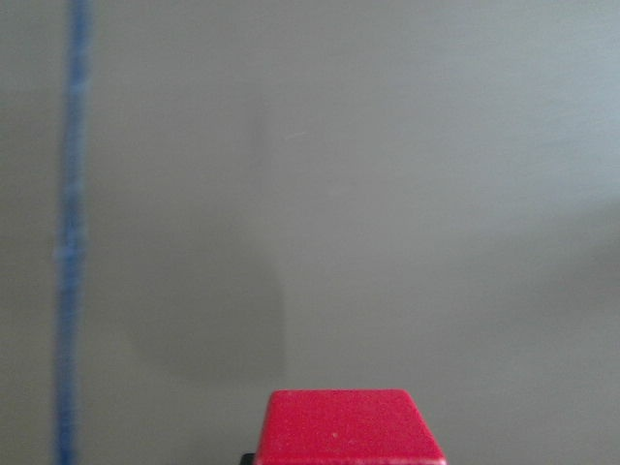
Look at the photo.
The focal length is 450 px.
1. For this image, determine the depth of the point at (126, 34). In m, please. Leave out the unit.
0.239
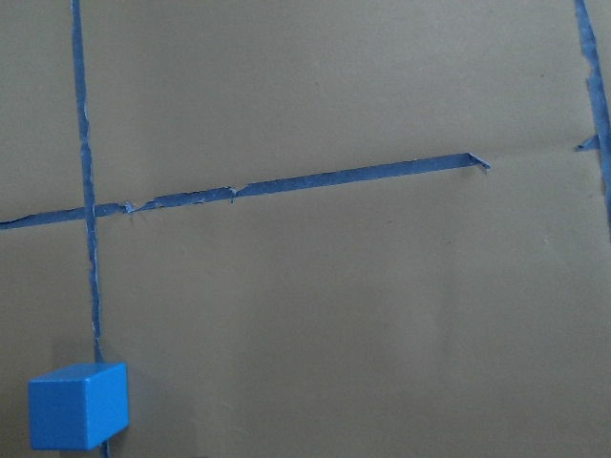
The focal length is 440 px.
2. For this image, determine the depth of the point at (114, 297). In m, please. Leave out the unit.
0.364
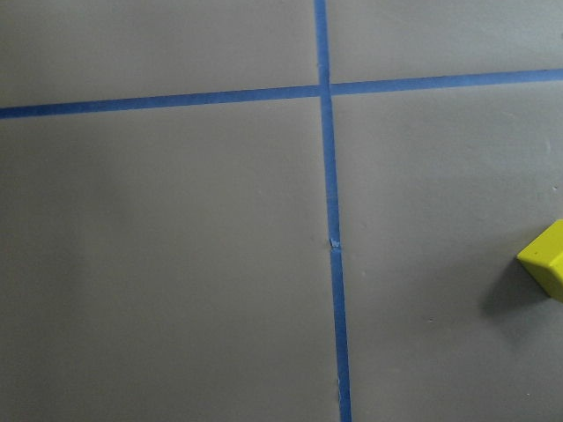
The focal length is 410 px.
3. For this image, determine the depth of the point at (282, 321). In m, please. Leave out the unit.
0.356
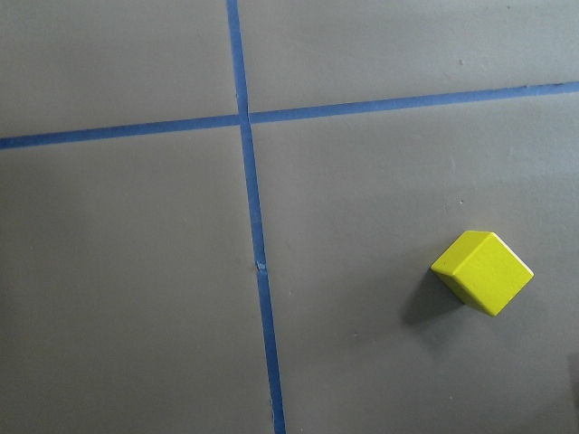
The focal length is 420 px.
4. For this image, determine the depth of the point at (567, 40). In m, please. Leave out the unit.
0.399
